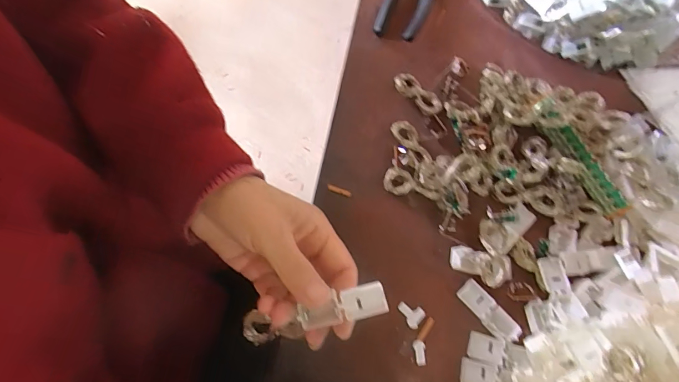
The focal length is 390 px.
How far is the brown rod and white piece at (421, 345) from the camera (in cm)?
32.7
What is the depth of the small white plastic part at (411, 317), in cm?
33.2
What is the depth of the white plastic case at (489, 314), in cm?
33.1
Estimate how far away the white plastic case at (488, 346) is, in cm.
32.5
